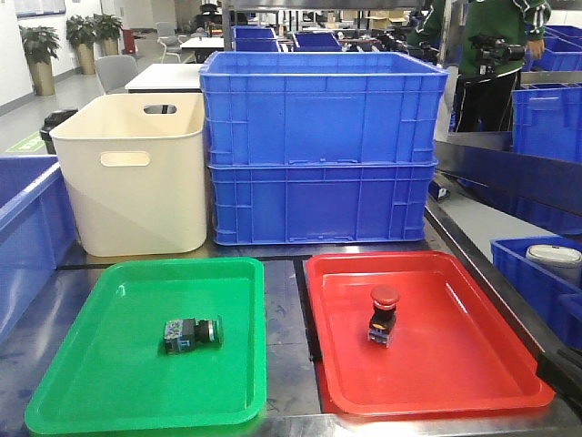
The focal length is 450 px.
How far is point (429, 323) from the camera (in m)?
0.666
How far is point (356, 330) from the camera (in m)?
0.654
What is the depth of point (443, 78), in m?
0.764
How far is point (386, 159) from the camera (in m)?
0.808
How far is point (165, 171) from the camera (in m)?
0.753
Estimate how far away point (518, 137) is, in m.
1.072
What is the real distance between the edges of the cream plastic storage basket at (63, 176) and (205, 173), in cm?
24.1
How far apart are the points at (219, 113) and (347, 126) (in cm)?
22.3
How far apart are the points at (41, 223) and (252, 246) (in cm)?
36.2
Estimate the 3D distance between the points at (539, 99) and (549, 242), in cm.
49.2
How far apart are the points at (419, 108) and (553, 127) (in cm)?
36.0
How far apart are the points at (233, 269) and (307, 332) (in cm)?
18.6
